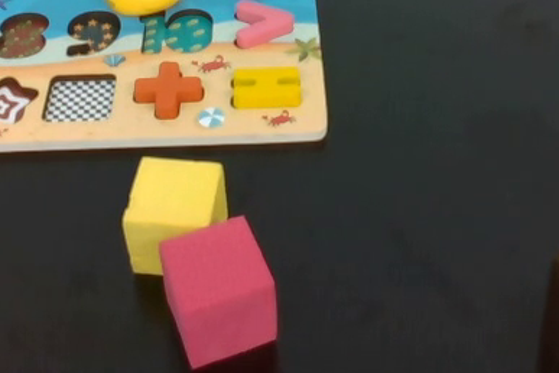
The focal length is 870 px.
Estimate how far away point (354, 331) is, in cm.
33.3
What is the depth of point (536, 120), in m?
0.415
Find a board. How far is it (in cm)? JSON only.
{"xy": [295, 127], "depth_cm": 41.0}
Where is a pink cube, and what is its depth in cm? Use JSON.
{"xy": [220, 289], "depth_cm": 30.6}
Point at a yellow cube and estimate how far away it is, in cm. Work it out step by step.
Location: (174, 210)
Opposite edges: (123, 213), (220, 221)
Span in the image = √((220 - 123)² + (221 - 213)²) = 97 px
Real span ≈ 3.8 cm
Depth = focal length × real span / span in the image = 870 × 3.8 / 97 = 34.1 cm
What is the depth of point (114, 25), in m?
0.467
